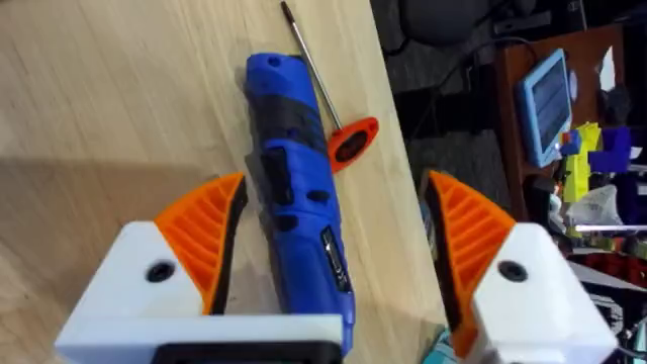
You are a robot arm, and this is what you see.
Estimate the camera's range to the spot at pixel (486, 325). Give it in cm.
about 10.3 cm
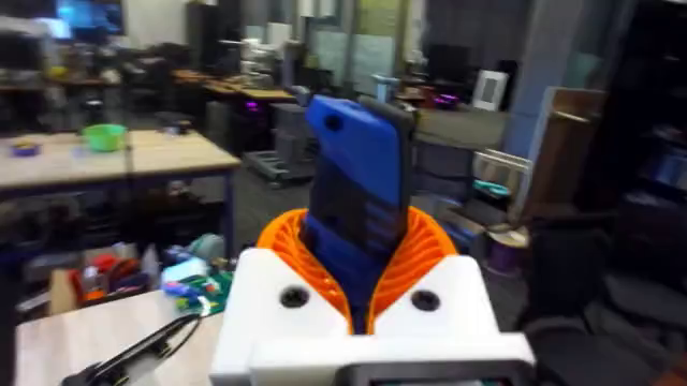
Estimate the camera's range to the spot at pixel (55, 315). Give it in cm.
about 94.4 cm
